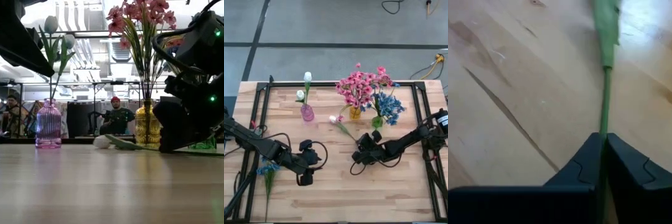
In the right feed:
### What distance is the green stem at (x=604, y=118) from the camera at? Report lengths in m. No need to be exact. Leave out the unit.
0.12

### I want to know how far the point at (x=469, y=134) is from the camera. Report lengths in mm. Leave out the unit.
125

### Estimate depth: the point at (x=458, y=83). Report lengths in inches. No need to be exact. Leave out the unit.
6

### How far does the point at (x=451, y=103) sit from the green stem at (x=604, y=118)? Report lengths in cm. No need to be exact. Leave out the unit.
10

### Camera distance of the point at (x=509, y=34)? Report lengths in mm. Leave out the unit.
169

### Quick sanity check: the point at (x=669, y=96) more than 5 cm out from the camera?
Yes.

